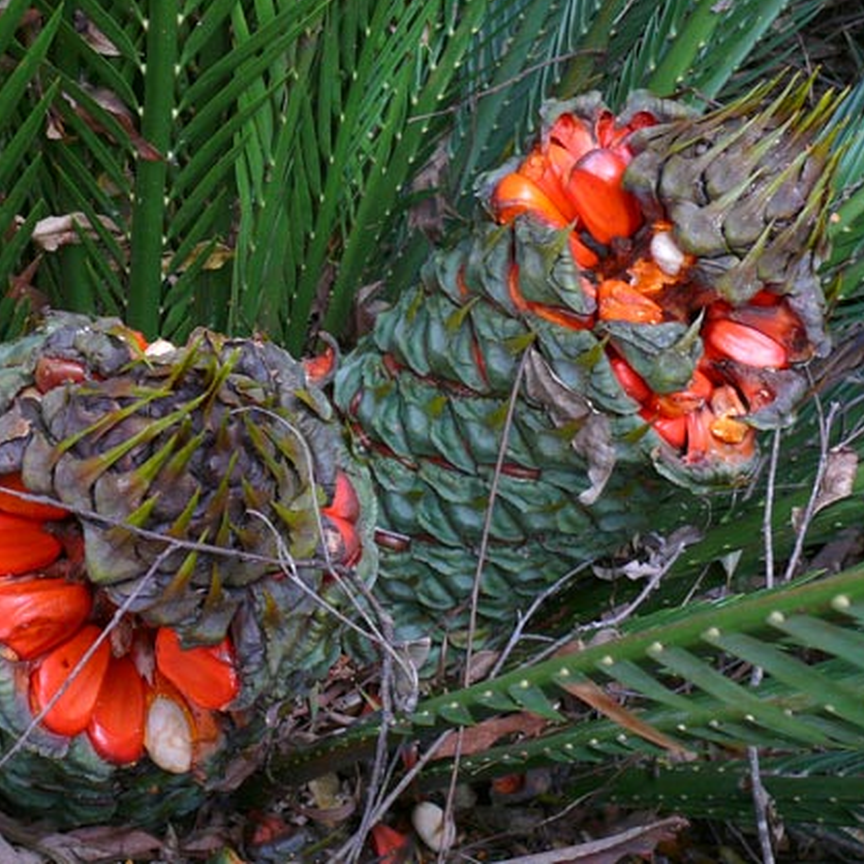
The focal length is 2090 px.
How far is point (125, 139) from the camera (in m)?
0.884
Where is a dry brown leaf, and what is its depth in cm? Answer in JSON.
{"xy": [488, 734], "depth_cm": 89.3}
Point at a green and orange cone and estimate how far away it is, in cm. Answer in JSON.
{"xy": [592, 344], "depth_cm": 82.2}
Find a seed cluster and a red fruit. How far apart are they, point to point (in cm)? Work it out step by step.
Seed cluster: pixel (75, 596), depth ~ 77.9 cm
Red fruit: pixel (34, 614), depth ~ 77.0 cm
Difference in the image plane ~ 1.6 cm
Depth difference = 77.9 - 77.0 = 0.9 cm
Total distance = sqrt(difference in the image plane**2 + depth difference**2) = sqrt(1.6**2 + 0.9**2) = 1.8 cm
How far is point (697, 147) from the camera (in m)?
0.831
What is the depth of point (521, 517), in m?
0.887
